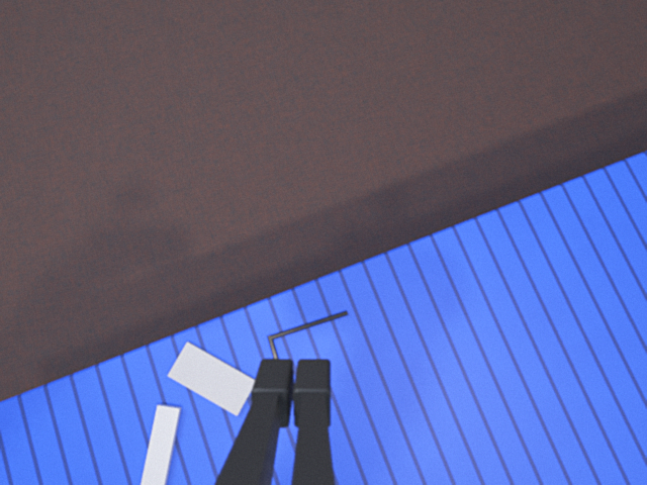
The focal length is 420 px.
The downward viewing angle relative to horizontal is 80 degrees.
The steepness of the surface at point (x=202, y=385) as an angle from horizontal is 0 degrees.
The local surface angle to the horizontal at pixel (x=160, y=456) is 0 degrees.
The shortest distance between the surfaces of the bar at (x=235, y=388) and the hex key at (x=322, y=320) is 2 cm.
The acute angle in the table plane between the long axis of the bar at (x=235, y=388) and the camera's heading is 65 degrees.
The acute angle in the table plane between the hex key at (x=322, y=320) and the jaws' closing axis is 18 degrees.
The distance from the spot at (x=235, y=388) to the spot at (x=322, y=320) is 10 cm.
